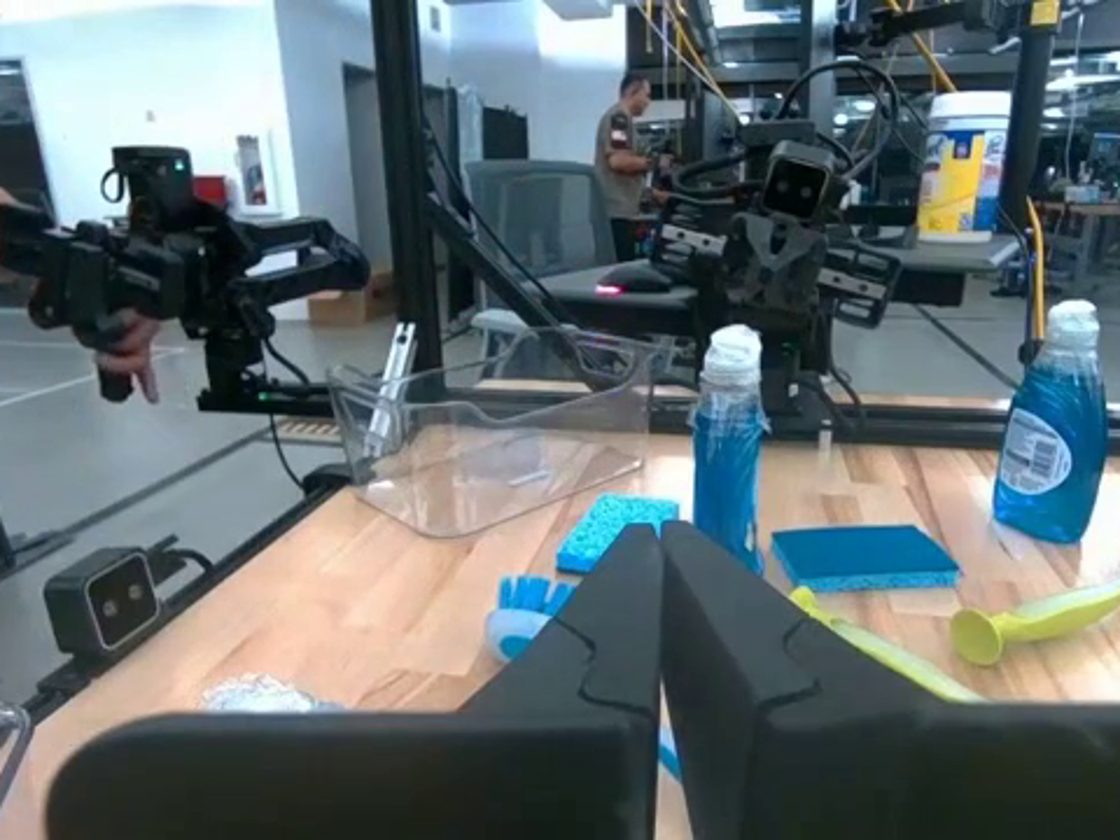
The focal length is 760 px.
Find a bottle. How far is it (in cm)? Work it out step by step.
Pixel: (1053, 453)
Endpoints: (1035, 535), (1087, 303)
Size in the image = √((1087 − 1035)² + (535 − 303)²) = 238 px
Physical size ≈ 16.5 cm
Distance = focal length × physical size ÷ size in the image = 760 × 16.5 ÷ 238 = 52.7 cm
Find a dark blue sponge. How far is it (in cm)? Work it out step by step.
Pixel: (852, 558)
Endpoints: (778, 561), (946, 554)
Size in the image = √((946 − 778)² + (561 − 554)²) = 168 px
Physical size ≈ 11.2 cm
Distance = focal length × physical size ÷ size in the image = 760 × 11.2 ÷ 168 = 50.7 cm
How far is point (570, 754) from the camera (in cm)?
3.4
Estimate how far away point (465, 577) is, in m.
0.501
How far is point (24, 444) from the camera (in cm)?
320.2
